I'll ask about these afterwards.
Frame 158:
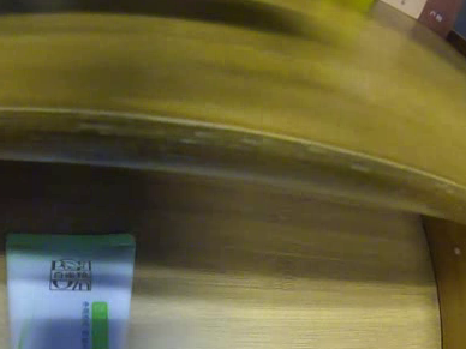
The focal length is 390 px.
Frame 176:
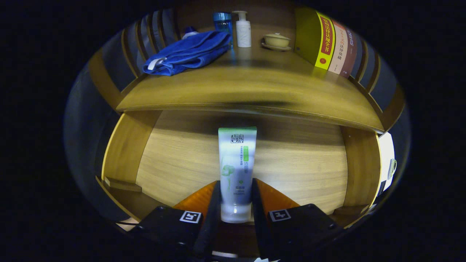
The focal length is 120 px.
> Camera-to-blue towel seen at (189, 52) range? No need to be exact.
Depth: 150 mm.
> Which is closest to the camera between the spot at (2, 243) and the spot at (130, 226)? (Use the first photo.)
That would be the spot at (2, 243).
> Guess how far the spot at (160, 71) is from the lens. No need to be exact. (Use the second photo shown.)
Looks like 178 mm.
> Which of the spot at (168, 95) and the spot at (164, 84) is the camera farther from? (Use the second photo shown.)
It's the spot at (164, 84).
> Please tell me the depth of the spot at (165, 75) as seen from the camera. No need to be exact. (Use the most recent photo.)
Depth: 182 mm.
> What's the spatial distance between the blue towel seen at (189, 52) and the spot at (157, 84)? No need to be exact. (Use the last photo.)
Roughly 91 mm.
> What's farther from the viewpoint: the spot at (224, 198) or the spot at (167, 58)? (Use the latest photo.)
The spot at (167, 58) is deeper.
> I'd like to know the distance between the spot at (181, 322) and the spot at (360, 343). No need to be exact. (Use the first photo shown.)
Estimated: 104 mm.
